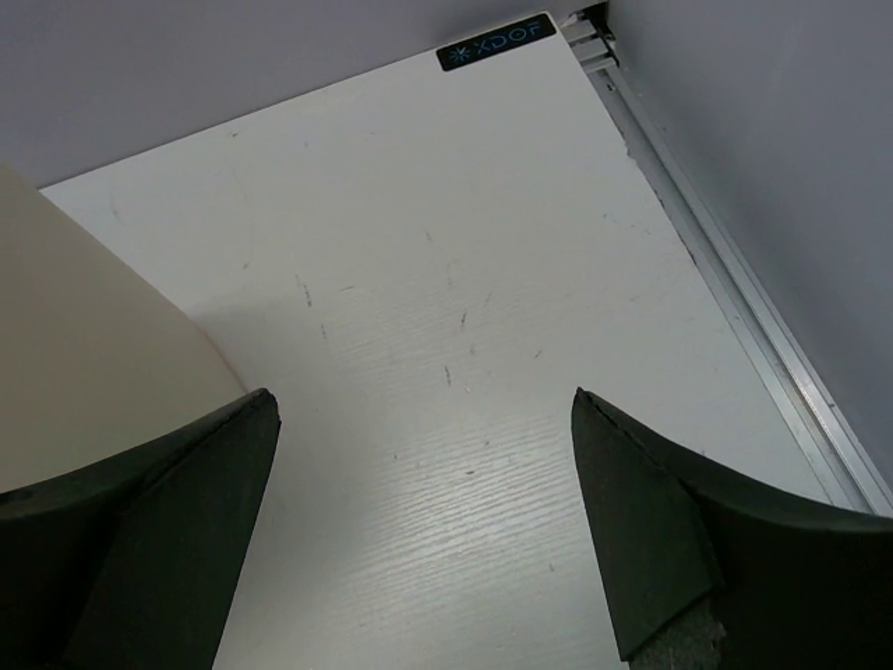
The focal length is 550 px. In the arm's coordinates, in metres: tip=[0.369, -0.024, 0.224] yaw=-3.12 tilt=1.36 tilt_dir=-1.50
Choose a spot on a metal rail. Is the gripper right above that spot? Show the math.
Metal rail: at (726, 281)
Going straight down, the gripper lands at: (506, 522)
Gap right in the picture ~ 0.161 m
Gap up in the picture ~ 0.162 m
Picture right, in the arm's axes = (cos(yaw), sin(yaw)) = (cos(-3.12), sin(-3.12)) = (-1.000, -0.022)
Picture up, in the arm's axes = (-sin(yaw), cos(yaw)) = (0.022, -1.000)
Move = gap right * picture right + gap up * picture up = 0.161 * (-1.000, -0.022) + 0.162 * (0.022, -1.000) = (-0.157, -0.166) m
New position = tip + move = (0.369, -0.024) + (-0.157, -0.166) = (0.212, -0.190) m
Distance to move = sqrt((-0.157)**2 + (-0.166)**2) = 0.228 m
Lined up (within 0.02 m)? 0.228 >= 0.02, so no
